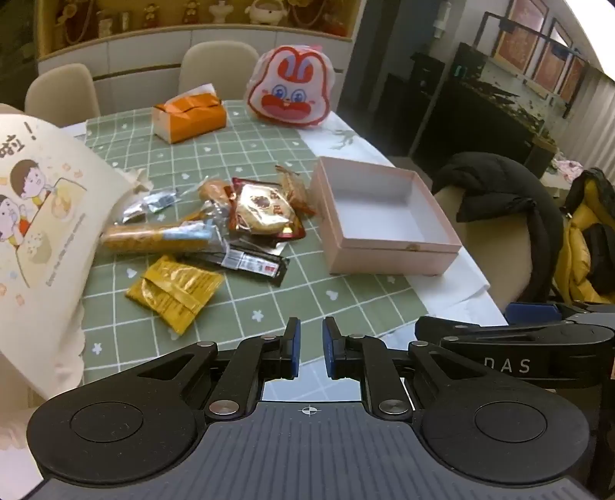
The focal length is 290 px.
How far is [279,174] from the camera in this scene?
0.53m

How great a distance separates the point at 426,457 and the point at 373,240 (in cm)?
32.4

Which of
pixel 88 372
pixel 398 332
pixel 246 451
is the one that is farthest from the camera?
pixel 398 332

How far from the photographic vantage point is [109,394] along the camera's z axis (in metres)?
0.06

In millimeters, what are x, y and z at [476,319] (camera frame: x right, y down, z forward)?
(265, 103, 390)

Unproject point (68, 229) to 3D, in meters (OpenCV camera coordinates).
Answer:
(-0.303, -0.030, 0.268)

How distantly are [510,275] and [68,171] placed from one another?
953 millimetres

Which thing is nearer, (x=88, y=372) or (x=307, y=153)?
(x=88, y=372)

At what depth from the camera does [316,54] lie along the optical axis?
56.1 cm

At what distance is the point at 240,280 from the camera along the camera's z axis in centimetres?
35.5

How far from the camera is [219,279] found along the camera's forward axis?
0.33 meters

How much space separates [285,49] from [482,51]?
2.35 m

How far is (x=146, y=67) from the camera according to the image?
100.4cm

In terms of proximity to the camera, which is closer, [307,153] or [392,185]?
[392,185]

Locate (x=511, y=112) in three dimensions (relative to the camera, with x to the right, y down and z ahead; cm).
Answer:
(144.9, -100.9, 148.6)

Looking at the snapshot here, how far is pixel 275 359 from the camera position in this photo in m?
0.09

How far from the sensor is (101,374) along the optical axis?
0.764 ft

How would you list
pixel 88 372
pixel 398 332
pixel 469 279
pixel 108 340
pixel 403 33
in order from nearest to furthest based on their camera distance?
pixel 88 372, pixel 108 340, pixel 398 332, pixel 469 279, pixel 403 33

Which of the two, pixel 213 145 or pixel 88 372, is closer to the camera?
pixel 88 372

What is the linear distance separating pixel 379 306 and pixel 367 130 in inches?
107.96

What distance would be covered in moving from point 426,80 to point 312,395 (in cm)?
250.9

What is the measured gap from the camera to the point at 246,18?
1.15 metres

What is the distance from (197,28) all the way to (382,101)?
1806 millimetres
